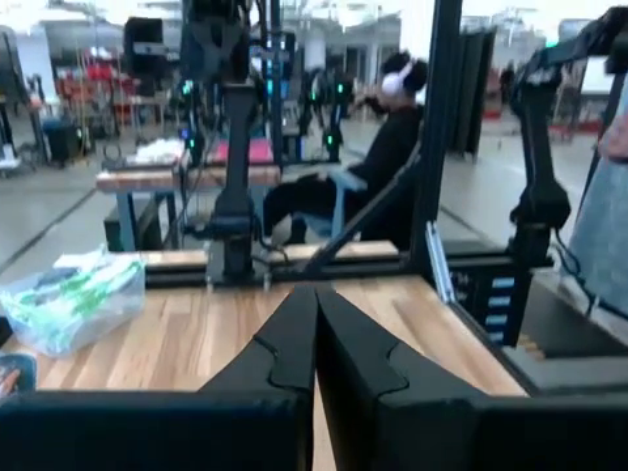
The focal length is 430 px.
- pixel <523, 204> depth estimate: 90.0 cm
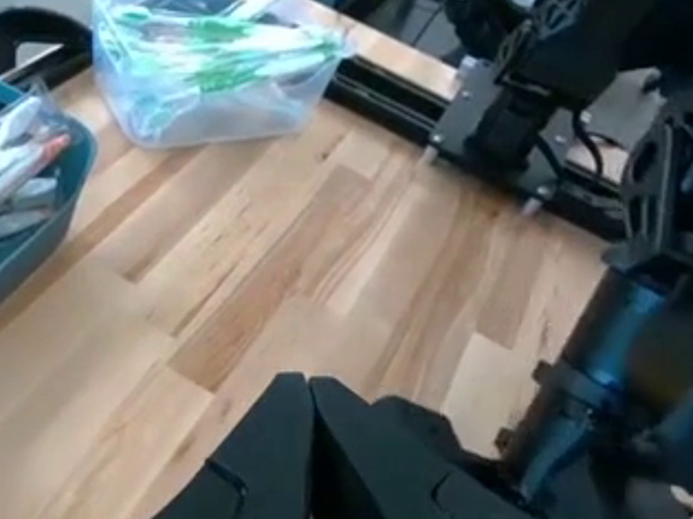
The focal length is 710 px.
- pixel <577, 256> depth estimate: 70.8 cm
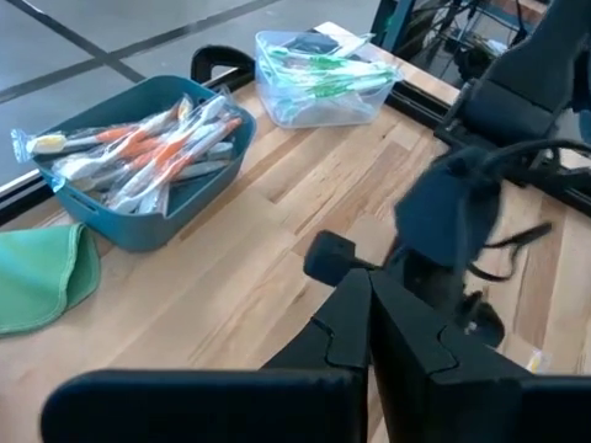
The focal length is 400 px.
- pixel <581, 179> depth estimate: 61.3 cm
